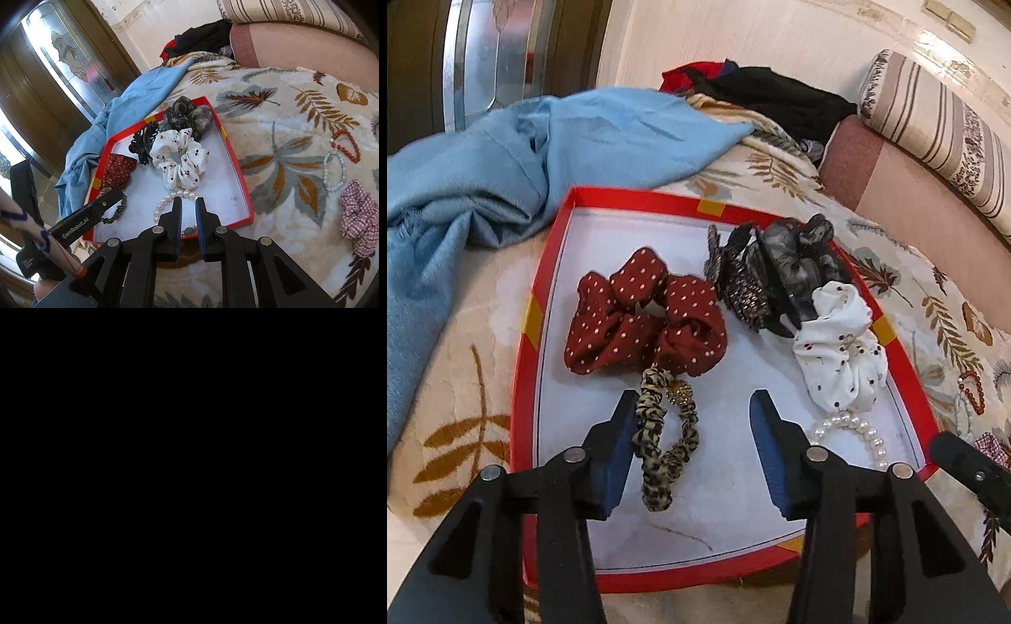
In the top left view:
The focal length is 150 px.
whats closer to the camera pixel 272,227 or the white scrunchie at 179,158 pixel 272,227
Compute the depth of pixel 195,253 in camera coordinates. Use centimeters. about 14.2 centimeters
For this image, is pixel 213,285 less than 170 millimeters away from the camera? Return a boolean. true
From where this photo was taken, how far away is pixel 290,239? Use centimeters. about 11.1 centimeters
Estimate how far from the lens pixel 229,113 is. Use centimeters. about 26.7 centimeters
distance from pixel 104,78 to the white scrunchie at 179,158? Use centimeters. about 107.2 centimeters
